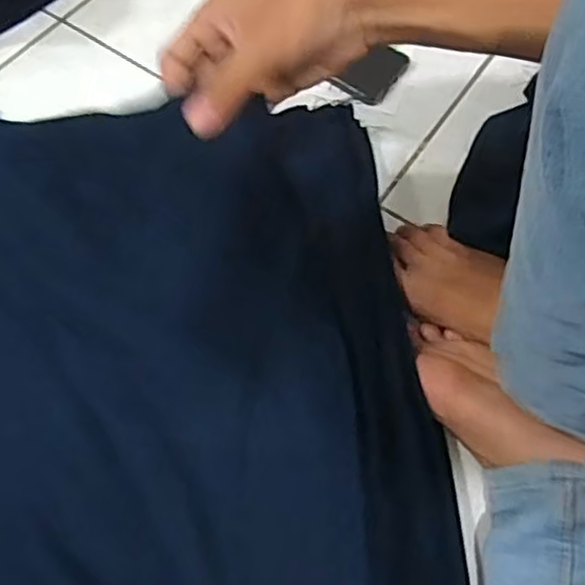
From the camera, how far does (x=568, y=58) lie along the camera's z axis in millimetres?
219

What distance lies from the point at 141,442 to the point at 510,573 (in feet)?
0.854

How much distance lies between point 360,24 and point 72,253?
10.76 inches

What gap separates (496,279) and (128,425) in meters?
0.300

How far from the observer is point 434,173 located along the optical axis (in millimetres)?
635

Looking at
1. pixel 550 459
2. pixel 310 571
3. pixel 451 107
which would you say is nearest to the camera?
pixel 310 571

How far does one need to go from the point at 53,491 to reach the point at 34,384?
8.0 cm

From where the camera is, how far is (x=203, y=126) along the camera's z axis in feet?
1.275

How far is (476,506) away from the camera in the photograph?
0.514 m

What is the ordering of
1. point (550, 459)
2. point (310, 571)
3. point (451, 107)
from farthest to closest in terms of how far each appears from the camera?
point (451, 107)
point (550, 459)
point (310, 571)

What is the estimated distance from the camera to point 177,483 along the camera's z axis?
18.11 inches

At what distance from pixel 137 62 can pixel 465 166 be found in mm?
354

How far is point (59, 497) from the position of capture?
462 mm

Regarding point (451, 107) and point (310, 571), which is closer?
point (310, 571)

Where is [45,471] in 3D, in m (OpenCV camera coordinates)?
(-0.166, 0.119, 0.471)

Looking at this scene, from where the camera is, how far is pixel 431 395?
1.643ft

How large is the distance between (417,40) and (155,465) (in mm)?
322

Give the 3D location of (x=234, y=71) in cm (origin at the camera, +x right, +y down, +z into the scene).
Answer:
(-3.4, -12.9, 38.2)

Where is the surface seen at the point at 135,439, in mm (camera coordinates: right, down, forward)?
(-107, 98, 474)

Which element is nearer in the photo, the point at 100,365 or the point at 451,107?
the point at 100,365

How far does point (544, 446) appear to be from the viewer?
472 millimetres

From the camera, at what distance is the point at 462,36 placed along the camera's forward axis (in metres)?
0.393
